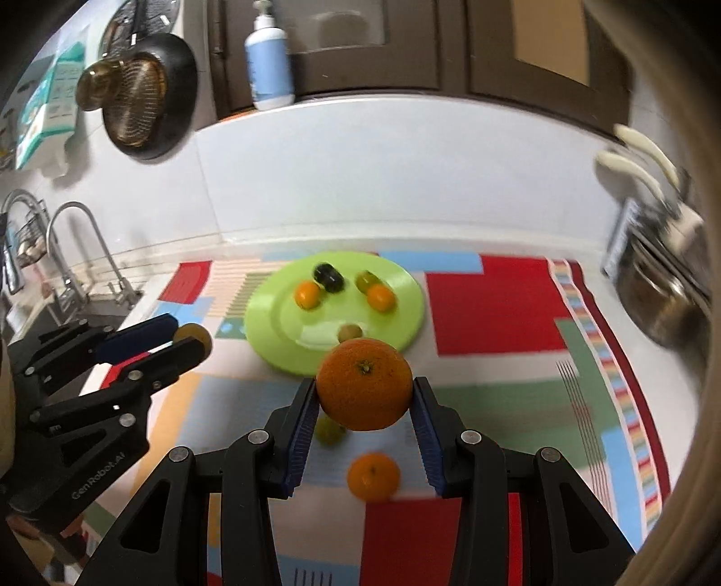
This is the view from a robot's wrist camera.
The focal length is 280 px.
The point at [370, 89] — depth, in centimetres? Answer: 32 centimetres.
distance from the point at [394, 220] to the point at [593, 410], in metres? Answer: 0.37 metres.
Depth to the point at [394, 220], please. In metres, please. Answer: 0.40 metres.
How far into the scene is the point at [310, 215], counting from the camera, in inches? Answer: 16 inches.
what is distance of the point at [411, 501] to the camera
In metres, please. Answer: 0.18 metres.
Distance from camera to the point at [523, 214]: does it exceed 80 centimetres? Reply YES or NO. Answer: NO.
